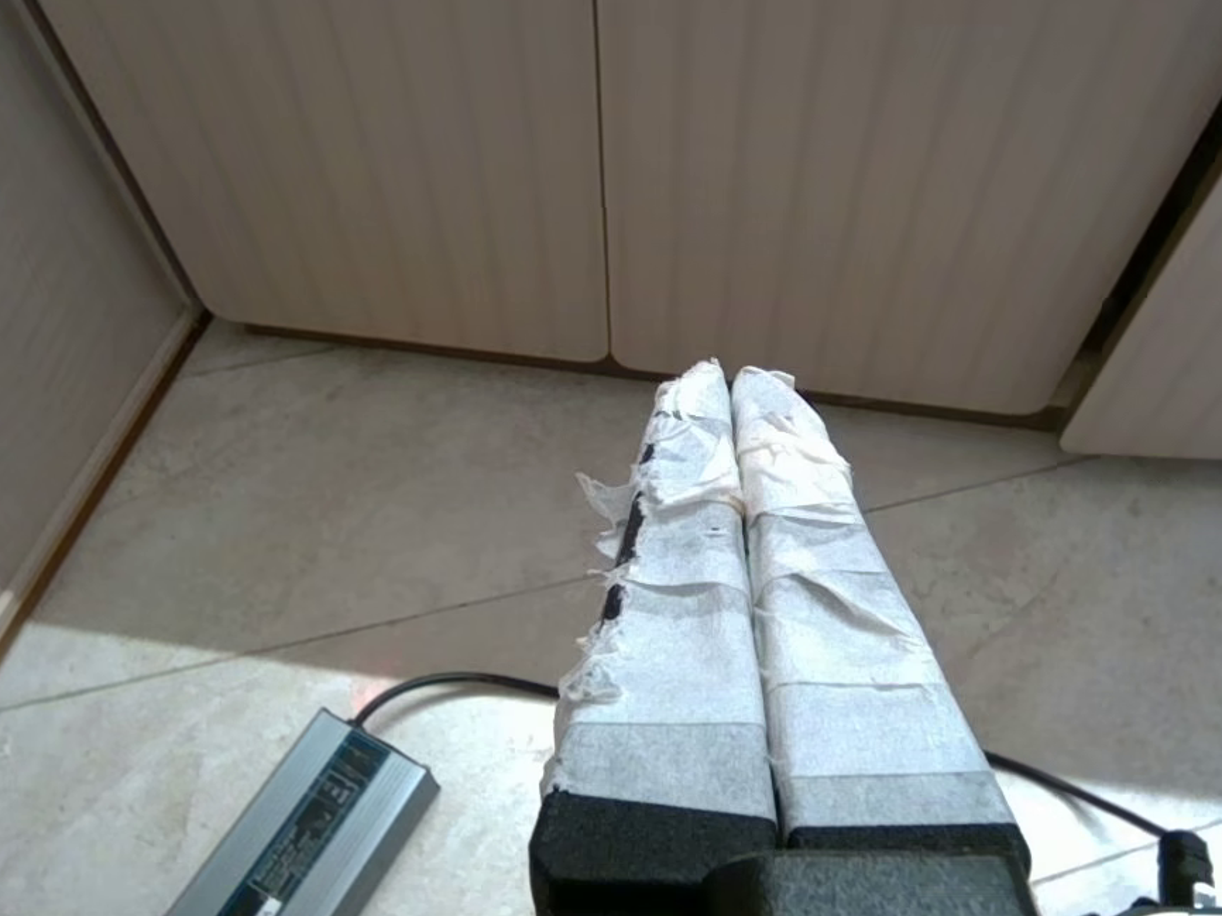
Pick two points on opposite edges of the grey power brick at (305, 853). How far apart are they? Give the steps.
True span ≈ 11.2 cm
Opposite edges: (245, 808), (368, 900)
Apparent span = √((368 - 245)² + (900 - 808)²) = 154 px
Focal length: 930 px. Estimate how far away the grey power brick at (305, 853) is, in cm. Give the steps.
Depth = focal length × true span / apparent span = 930 × 11.2 / 154 = 67.6 cm
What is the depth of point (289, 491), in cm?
91.5
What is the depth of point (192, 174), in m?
0.82
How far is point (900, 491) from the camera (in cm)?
91.9
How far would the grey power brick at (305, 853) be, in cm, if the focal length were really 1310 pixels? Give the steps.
Depth = focal length × true span / apparent span = 1310 × 11.2 / 154 = 95.3 cm
